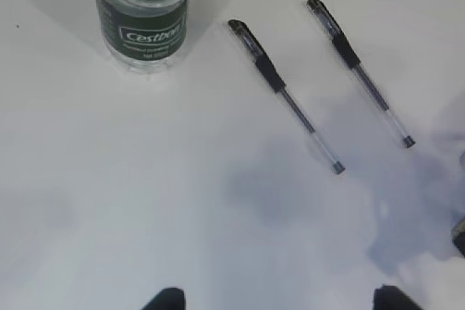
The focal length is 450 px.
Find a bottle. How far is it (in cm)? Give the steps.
Location: (143, 24)
Edge pixels: (103, 32), (185, 32)
Apparent size = 185 − 103 = 82 px
Real size ≈ 5.4 cm
Depth = focal length × real size ÷ apparent size = 450 × 5.4 ÷ 82 = 29.6 cm
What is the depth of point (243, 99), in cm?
36.1
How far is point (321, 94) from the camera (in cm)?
37.7
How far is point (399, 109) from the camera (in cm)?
39.1
